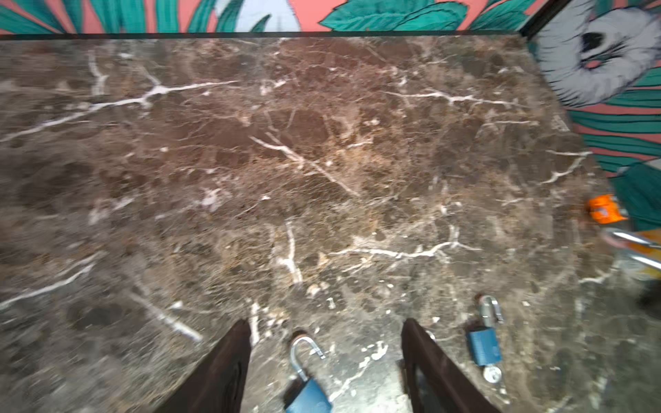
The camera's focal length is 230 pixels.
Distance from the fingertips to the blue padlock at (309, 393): 190 millimetres.
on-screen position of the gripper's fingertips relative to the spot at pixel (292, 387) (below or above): Above.
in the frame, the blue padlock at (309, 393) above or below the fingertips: Below.
